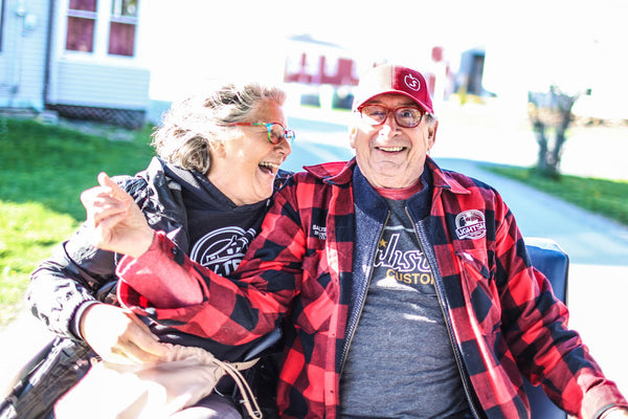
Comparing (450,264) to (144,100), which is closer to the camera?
(450,264)

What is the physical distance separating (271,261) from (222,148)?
1.63ft

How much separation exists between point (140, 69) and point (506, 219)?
12687 millimetres

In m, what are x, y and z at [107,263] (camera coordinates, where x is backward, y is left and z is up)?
(-2.27, 0.71, -0.18)

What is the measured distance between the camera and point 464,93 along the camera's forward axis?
3092 cm

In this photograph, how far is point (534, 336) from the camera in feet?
7.95

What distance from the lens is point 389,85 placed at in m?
2.46

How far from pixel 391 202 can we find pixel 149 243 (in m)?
0.96

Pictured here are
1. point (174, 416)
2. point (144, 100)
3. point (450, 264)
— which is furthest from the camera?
point (144, 100)

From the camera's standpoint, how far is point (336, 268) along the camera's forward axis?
2377 millimetres

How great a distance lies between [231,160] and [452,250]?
90 centimetres

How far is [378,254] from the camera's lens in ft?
7.96

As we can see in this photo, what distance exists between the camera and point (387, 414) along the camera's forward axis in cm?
232

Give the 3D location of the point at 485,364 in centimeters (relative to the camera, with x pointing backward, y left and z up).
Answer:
(-228, -59, -53)

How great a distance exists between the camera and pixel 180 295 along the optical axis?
7.00ft

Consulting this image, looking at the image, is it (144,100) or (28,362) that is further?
(144,100)

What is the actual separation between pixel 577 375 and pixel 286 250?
3.61ft

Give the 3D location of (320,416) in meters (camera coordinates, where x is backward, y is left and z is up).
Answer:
(-2.33, -0.02, -0.73)

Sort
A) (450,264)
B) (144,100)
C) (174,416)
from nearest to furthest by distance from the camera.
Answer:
1. (174,416)
2. (450,264)
3. (144,100)

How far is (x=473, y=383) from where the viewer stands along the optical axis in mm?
2277

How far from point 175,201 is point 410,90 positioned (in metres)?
0.96

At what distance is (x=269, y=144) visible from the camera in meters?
2.56
